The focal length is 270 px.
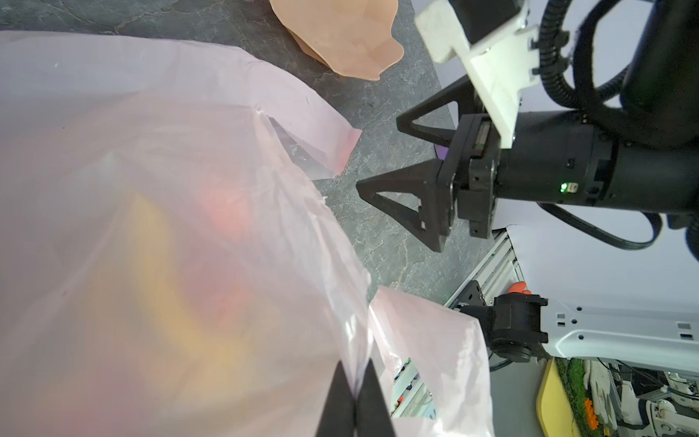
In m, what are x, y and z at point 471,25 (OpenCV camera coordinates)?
(0.055, -0.081, 0.123)

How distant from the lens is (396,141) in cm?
48.7

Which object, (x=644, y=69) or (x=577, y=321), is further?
(x=577, y=321)

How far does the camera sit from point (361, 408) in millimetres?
71

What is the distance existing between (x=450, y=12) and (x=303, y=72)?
30.4 centimetres

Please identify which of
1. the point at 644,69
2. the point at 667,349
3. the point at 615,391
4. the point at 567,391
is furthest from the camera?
the point at 615,391

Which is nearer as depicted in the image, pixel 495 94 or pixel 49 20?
pixel 495 94

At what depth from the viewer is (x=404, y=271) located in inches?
17.28

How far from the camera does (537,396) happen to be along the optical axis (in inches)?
24.97

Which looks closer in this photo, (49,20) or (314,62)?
(49,20)

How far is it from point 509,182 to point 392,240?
0.912ft

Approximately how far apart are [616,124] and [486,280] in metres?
0.514

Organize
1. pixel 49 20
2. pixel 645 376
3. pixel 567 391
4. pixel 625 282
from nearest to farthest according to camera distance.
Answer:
pixel 49 20
pixel 625 282
pixel 567 391
pixel 645 376

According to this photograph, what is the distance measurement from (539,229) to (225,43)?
0.711 meters

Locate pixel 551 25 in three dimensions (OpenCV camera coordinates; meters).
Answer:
(0.092, -0.082, 0.125)

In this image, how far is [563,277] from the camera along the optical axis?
0.649 metres

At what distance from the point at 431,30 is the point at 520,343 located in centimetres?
38.5

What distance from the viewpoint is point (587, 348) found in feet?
1.082

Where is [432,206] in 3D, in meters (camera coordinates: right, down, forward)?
(0.051, -0.007, 0.169)

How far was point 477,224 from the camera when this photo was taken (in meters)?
0.176

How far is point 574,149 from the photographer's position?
14.5 centimetres

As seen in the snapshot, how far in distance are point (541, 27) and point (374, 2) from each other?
0.383m

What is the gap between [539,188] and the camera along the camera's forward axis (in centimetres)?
15.8
